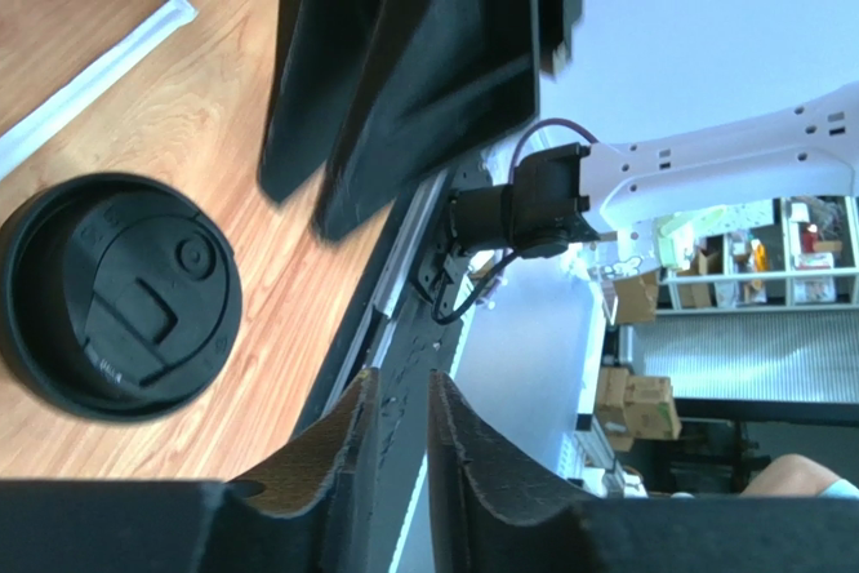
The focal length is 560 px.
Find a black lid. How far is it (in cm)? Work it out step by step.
Position in the image: (110, 287)
Opposite edges: (112, 173), (112, 418)
Span in pixels = 418 - 173 = 245 px
Physical span ~ 8.2 cm
Depth = focal length * physical span / span in pixels = 560 * 8.2 / 245 = 18.7 cm
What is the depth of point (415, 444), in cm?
50.0
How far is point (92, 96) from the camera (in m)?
0.274
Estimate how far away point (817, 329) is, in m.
3.810
